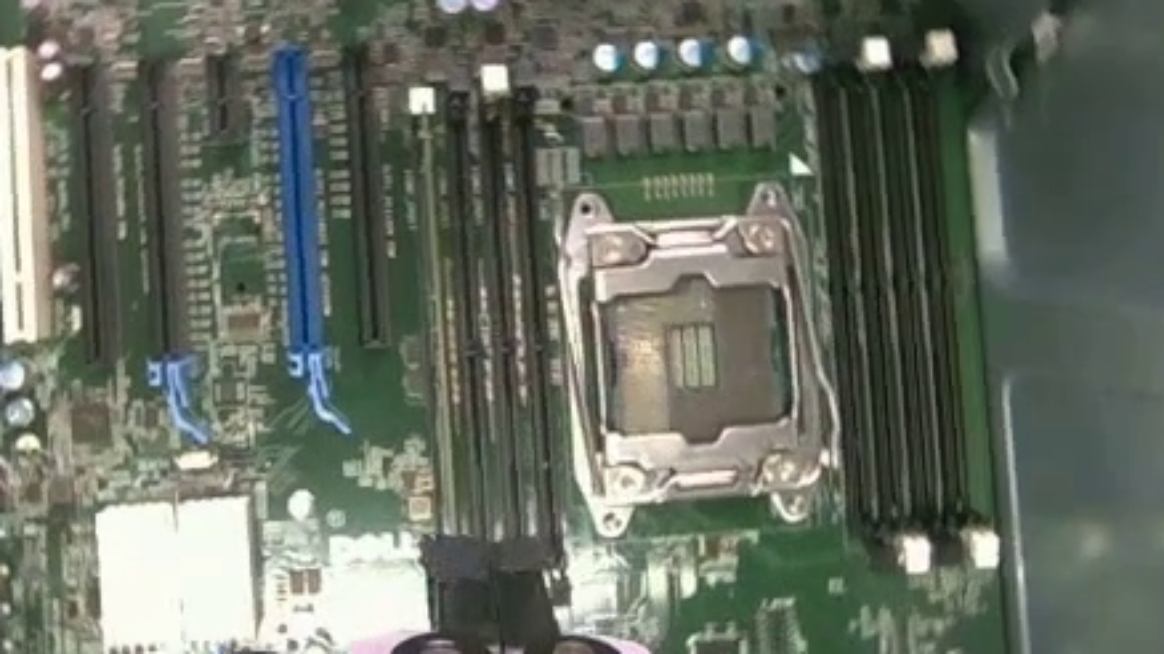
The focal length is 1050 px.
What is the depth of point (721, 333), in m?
0.316
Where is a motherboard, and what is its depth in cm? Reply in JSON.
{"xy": [463, 214], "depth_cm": 31.5}
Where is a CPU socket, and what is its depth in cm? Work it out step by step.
Pixel: (697, 384)
Edge pixels: (686, 218), (709, 499)
Apparent span = √((709 - 686)² + (499 - 218)²) = 282 px
Real span ≈ 8.4 cm
Depth = focal length · real span / apparent span = 1050 · 8.4 / 282 = 31.3 cm
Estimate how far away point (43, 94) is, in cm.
31.7
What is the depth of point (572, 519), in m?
0.315
